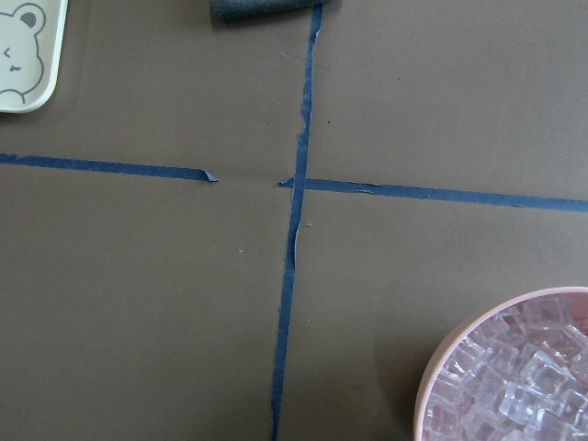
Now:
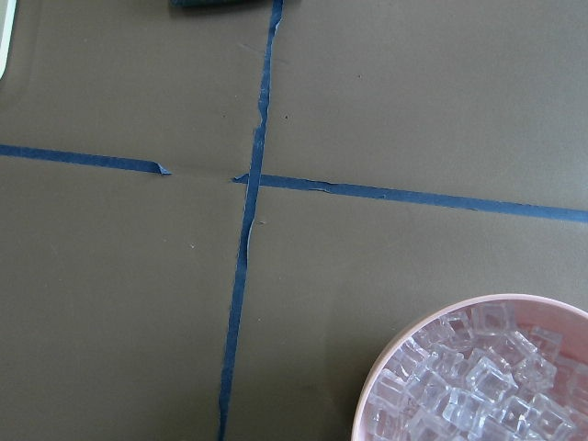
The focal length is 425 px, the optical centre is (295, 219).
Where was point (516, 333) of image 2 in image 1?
[570, 326]
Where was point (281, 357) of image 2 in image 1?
[331, 357]
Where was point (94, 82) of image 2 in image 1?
[141, 94]
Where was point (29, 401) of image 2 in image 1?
[87, 406]
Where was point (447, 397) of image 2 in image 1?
[503, 391]
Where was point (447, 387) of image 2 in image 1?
[504, 381]
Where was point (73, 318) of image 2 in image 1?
[128, 323]
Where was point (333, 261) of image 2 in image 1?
[379, 261]
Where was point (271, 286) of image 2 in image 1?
[319, 287]
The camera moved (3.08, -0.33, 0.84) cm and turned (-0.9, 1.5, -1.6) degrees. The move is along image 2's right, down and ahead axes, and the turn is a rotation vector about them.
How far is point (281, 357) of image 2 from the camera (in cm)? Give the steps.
Same point in image 1: (331, 357)
Lens distortion: small
Corrected for the turn = (331, 357) rotated by (0.9, -1.5, 1.6) degrees = (316, 350)
Shift in x = 316 - 281 = 35 px
Pixels from centre = 316 - 295 = 21 px
Depth = (focal length * move right - pixels from centre * move ahead) / shift = (425 * 3.08 - 21 * 0.84) / 35 = (1309 - 17.64) / 35 = 1291.36 / 35 = 36.9 cm
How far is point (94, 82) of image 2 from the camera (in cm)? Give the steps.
Same point in image 1: (141, 94)
Lens distortion: small
Corrected for the turn = (141, 94) rotated by (0.9, -1.5, 1.6) degrees = (131, 81)
Shift in x = 131 - 94 = 37 px
Pixels from centre = 131 - 295 = -164 px
Depth = (focal length * move right - pixels from centre * move ahead) / shift = (425 * 3.08 - (-164) * 0.84) / 37 = (1309 - (-137.76)) / 37 = 1446.76 / 37 = 39.1 cm
